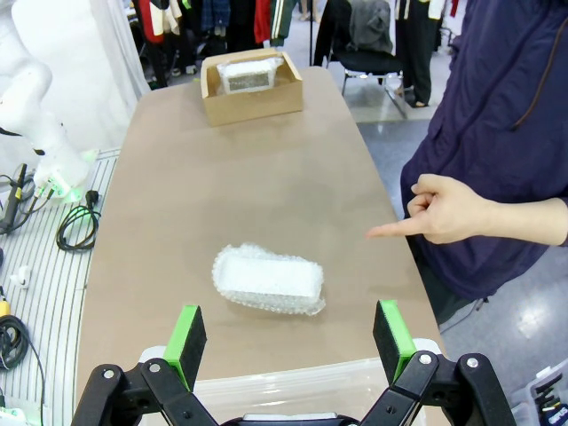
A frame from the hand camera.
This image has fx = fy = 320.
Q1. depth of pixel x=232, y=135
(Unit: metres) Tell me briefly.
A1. Pixel x=232, y=135 lies at roughly 0.748 metres from the camera.

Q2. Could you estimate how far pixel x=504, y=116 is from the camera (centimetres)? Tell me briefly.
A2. Measured from the camera, pixel x=504, y=116 is 38.7 centimetres away.

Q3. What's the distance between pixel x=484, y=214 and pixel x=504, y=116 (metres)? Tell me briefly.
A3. A straight line from pixel x=484, y=214 to pixel x=504, y=116 would be 0.170 metres long.

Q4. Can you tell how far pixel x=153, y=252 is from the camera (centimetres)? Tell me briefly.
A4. Relative to the camera, pixel x=153, y=252 sits at a depth of 56.1 centimetres.

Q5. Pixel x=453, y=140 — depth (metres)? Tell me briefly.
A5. The distance between the lens and pixel x=453, y=140 is 0.510 metres.

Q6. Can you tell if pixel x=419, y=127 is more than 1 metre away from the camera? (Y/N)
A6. Y

